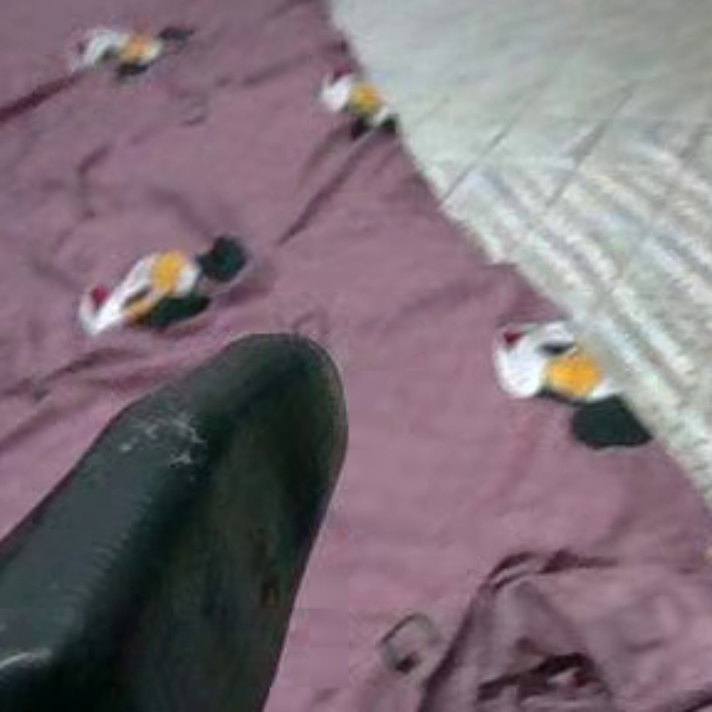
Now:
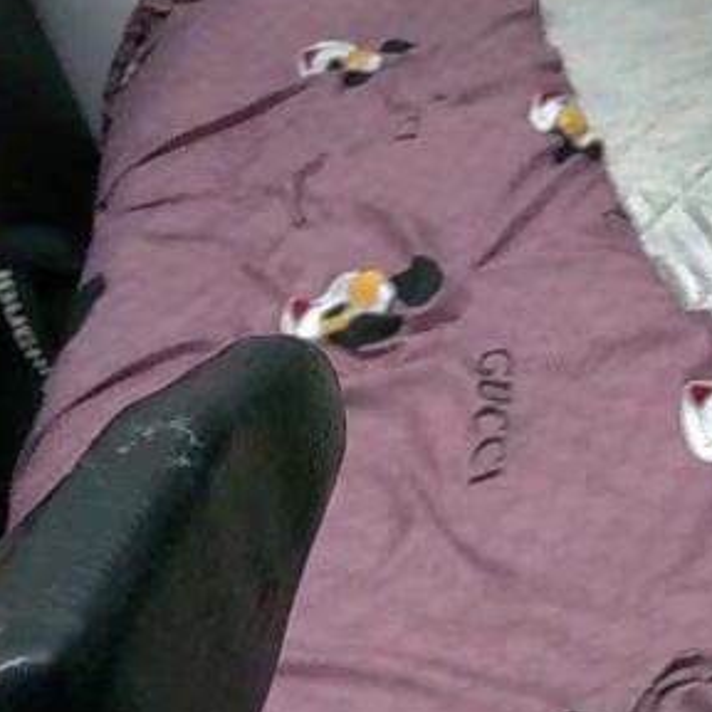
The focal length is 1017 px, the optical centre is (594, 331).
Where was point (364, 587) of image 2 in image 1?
hidden
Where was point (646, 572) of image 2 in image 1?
[473, 500]
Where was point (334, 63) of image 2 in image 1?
[109, 52]
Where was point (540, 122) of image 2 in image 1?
[332, 100]
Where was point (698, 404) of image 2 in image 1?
[509, 348]
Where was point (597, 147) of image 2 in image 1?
[392, 121]
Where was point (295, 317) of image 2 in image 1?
[94, 306]
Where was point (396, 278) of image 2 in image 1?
[199, 258]
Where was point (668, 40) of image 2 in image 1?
[453, 19]
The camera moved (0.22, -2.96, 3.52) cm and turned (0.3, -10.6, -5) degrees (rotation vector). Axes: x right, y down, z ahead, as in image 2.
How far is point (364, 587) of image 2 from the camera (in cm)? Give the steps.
Match in image 1: hidden, so can't triangulate
Estimated depth ~ 52.6 cm
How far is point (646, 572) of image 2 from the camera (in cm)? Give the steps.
Match in image 1: (473, 500)
Lens distortion: small
Without the rotation = (473, 500) rotated by (-0.3, 10.6, 5) degrees = (647, 501)
Parallax in y = 501 - 572 = -71 px
Pixels from centre = 501 - 331 = 170 px
Depth = (focal length * move down - pixels from centre * move ahead) / parallax = (1017 * (-2.96) - 170 * 3.52) / (-71) = (-3010.32 - 598.4) / (-71) = -3608.72 / (-71) = 50.8 cm
